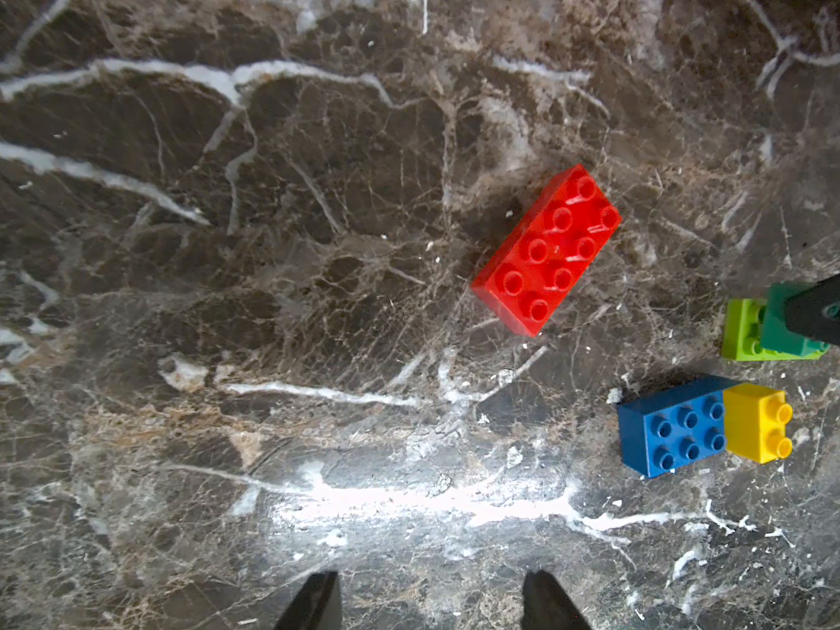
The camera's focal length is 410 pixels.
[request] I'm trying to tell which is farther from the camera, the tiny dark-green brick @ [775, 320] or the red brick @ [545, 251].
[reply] I think the tiny dark-green brick.
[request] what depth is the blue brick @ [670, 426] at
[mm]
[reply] The blue brick @ [670, 426] sits about 199 millimeters away.
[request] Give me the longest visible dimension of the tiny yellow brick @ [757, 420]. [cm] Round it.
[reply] 4 centimeters or so.
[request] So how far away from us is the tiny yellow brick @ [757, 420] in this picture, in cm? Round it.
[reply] Looks like 19 centimeters.
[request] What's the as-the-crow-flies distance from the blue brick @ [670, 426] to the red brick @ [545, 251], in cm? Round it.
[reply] It's about 11 centimeters.
